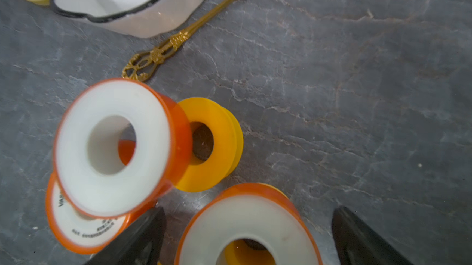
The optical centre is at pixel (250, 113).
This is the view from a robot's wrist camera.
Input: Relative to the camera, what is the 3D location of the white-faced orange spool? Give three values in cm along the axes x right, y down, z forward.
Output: 0.0, 5.8, 9.5
